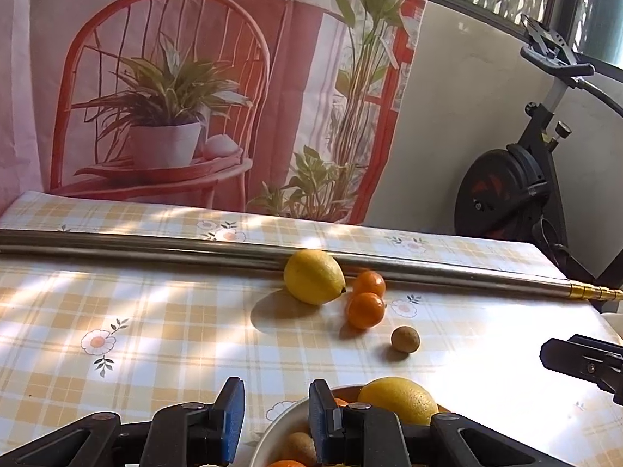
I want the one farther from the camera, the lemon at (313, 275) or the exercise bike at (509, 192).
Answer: exercise bike
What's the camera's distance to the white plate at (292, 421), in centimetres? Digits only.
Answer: 27.6
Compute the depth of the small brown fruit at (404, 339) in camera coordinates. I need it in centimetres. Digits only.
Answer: 38.0
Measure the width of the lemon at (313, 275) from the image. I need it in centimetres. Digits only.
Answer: 5.7
